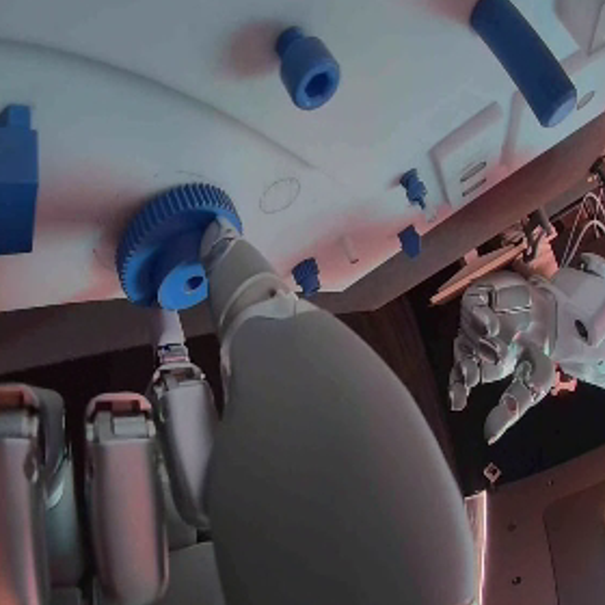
Camera-to-pixel (72, 219) range in inches?
Answer: Roughly 3.3 inches
I'd like the distance from the camera to pixel (189, 102). (in inches)
Answer: Roughly 3.1 inches
What is the true 3D distance from pixel (256, 227) to pixel (76, 266) in inches?
Answer: Roughly 3.7 inches
camera distance: pixel (256, 227) less than pixel (68, 148)? (yes/no)
Answer: No
Tell me how far into the scene pixel (327, 173) sits, measured from the camera. (in inches)
Answer: Roughly 5.7 inches
Pixel (76, 266) is how far from the camera in inches?
Answer: Roughly 4.0 inches
What is the distance between the camera and pixel (139, 219) in inches?
Answer: Roughly 4.0 inches
